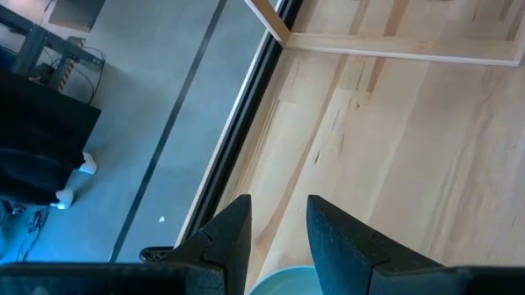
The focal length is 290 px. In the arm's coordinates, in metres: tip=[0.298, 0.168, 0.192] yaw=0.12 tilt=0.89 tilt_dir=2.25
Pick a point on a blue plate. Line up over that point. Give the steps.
Blue plate: pixel (286, 293)
Spot straight below the gripper: (385, 243)
Error right in the image ≈ -0.104 m
Error up in the image ≈ -0.045 m
Image right, in the arm's axes = (cos(yaw), sin(yaw)) = (cos(0.12), sin(0.12)) = (0.993, 0.120)
Image up, in the arm's axes = (-sin(yaw), cos(yaw)) = (-0.120, 0.993)
Move = error right × image right + error up × image up = -0.104 × (0.993, 0.120) + (-0.045) × (-0.120, 0.993) = (-0.098, -0.057) m
Goal = tip + move = (0.298, 0.168) + (-0.098, -0.057) = (0.200, 0.111) m
Length of the move = √((-0.098)² + (-0.057)²) = 0.113 m
Lined up to begin with (within 0.02 m)? 0.113 ≥ 0.02, so no
